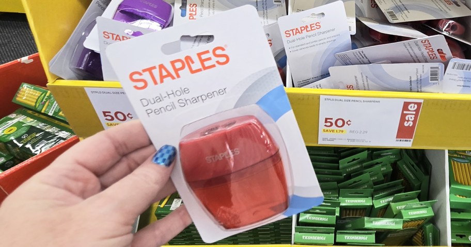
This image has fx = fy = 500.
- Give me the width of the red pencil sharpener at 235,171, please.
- around 0.059 m
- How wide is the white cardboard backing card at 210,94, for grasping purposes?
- around 0.088 m
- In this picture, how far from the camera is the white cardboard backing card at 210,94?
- around 0.290 m
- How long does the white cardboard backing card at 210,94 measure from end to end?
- around 0.137 m
